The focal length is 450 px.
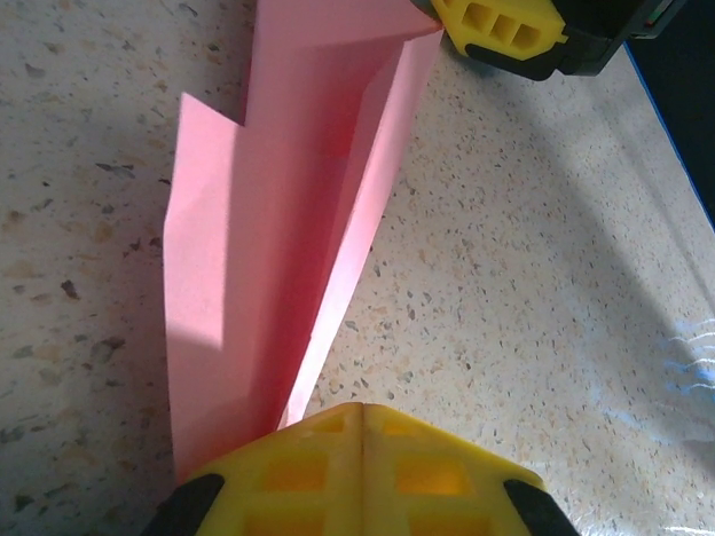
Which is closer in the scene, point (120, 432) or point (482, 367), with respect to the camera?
point (120, 432)

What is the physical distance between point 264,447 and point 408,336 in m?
0.064

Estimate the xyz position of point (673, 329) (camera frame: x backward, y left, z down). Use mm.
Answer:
(-286, -204, 40)

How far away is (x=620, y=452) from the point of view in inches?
7.45

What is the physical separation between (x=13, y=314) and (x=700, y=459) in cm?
31.8

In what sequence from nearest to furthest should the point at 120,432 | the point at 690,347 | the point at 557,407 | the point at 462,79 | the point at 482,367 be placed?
the point at 120,432 → the point at 482,367 → the point at 557,407 → the point at 462,79 → the point at 690,347

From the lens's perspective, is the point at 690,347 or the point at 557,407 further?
the point at 690,347

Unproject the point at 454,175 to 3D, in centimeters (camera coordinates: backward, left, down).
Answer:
(-16.9, -3.7, -3.5)

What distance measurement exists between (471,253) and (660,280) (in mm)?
216

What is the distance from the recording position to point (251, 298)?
3.64 inches

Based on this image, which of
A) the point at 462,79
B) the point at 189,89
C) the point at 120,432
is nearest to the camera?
the point at 120,432

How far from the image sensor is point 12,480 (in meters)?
0.065

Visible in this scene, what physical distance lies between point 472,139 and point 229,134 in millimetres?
120

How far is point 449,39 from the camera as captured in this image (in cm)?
20.0

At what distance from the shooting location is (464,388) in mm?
136

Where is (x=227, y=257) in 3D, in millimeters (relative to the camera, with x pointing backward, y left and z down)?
(-90, 26, -2)

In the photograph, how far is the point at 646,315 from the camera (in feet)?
0.857

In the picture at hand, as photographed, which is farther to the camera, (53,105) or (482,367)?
(482,367)

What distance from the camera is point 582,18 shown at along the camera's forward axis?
0.585 ft

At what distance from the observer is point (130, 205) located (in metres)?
0.088

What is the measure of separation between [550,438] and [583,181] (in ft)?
0.534

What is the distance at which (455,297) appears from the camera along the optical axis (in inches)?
5.78

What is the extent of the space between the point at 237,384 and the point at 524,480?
0.053 meters
